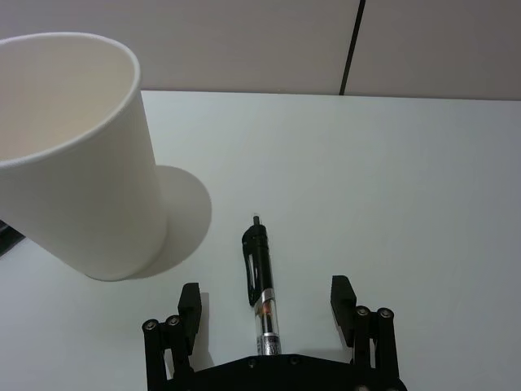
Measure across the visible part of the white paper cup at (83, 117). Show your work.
True span ≈ 12.3 cm
Opposite edges: (83, 33), (83, 272)
Apparent span = 272 - 33 = 239 px
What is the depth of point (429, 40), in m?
0.26
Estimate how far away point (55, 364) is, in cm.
17.5
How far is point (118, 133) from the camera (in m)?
0.12
